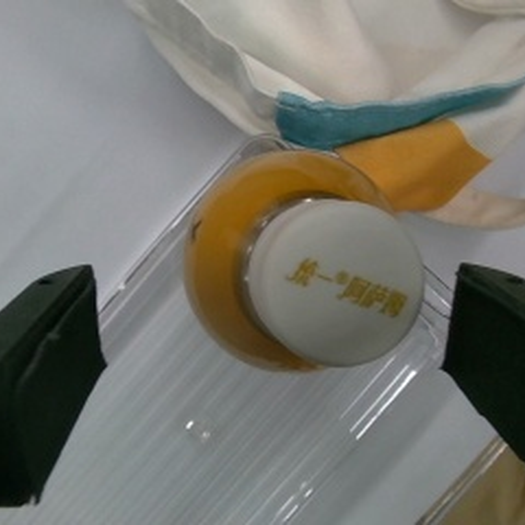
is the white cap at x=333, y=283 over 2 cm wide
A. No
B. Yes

B

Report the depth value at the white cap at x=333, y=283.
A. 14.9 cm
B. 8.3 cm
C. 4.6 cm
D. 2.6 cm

B

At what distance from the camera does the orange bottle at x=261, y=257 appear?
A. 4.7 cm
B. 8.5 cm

B

